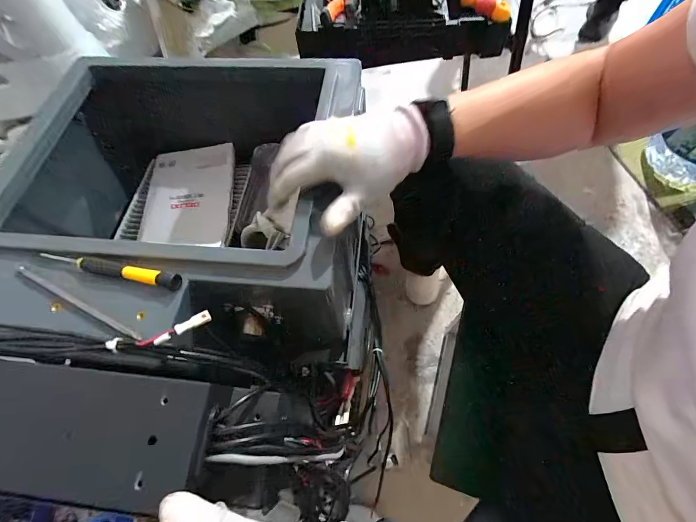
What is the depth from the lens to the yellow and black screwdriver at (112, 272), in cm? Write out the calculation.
Edge pixels: (40, 253), (182, 284)
Real span parallel to the image plane ≈ 12.6 cm
Span in the image = sqrt((182 - 40)^2 + (284 - 253)^2) = 145 px
Focal length ≈ 330 px
Depth = focal length * real span / span in the image = 330 * 12.6 / 145 = 28.7 cm
